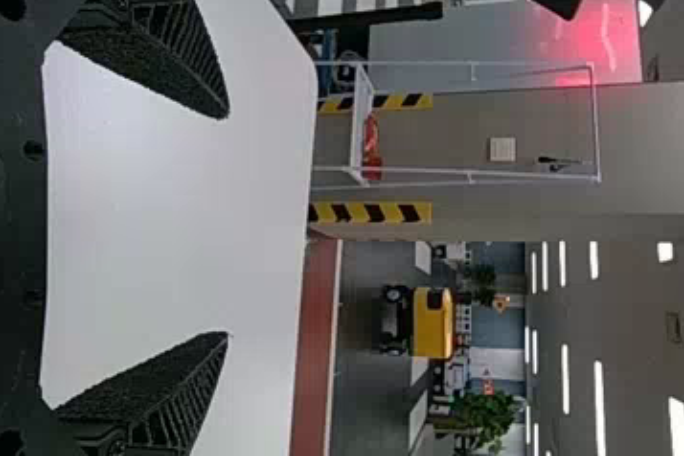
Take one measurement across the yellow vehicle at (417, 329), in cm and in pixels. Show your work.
Actual span ≈ 72.1 cm
Opposite edges: (416, 355), (420, 288)
Span in pixels = √((420 − 416)² + (355 − 288)²) = 67 px
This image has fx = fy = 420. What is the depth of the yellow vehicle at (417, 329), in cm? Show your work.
Distance = focal length × actual span ÷ span in pixels = 420 × 72.1 ÷ 67 = 452.0 cm
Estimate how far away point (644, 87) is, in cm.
206.0
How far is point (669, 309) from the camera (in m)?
3.690
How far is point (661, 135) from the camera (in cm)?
199.2
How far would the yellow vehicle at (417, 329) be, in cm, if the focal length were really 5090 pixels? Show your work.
Distance = focal length × actual span ÷ span in pixels = 5090 × 72.1 ÷ 67 = 5477.4 cm
